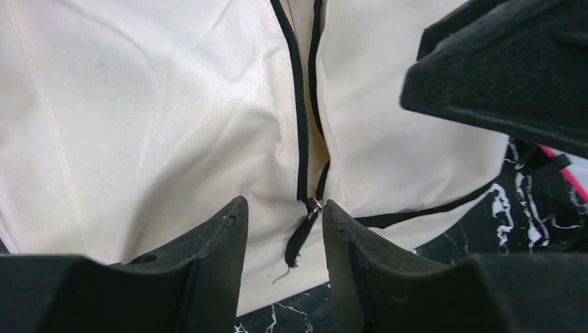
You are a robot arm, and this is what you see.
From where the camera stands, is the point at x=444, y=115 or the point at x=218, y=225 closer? The point at x=444, y=115.
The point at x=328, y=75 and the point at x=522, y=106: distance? Approx. 175 mm.
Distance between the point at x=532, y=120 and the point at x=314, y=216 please Approx. 140 mm.
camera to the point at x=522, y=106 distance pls Approx. 74 mm.
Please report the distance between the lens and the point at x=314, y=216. Approx. 199 mm.
